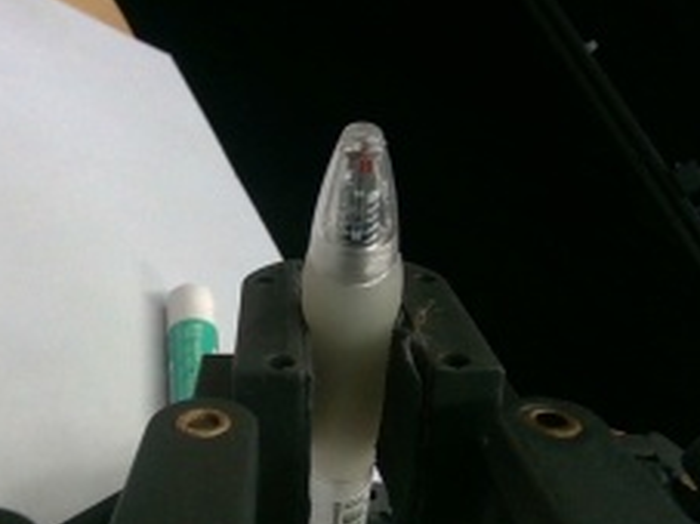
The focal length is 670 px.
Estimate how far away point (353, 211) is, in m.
0.082
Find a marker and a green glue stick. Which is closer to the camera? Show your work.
Marker: at (353, 257), depth ≈ 8.4 cm
Green glue stick: at (189, 303), depth ≈ 34.5 cm
Comparison: 8.4 < 34.5
Closer: marker
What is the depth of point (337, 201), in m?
0.083
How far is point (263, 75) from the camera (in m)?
1.230
